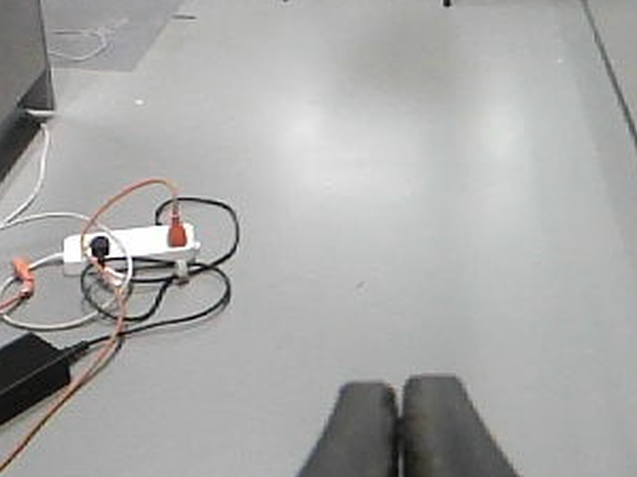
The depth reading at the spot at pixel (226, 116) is 2.36 m.
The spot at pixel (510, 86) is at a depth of 2.48 m.
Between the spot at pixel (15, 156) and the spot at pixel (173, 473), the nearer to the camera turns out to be the spot at pixel (173, 473).
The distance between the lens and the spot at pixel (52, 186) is 2.11 m.
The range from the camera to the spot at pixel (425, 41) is 2.72 m.
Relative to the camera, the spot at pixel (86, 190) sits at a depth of 2.11 m.
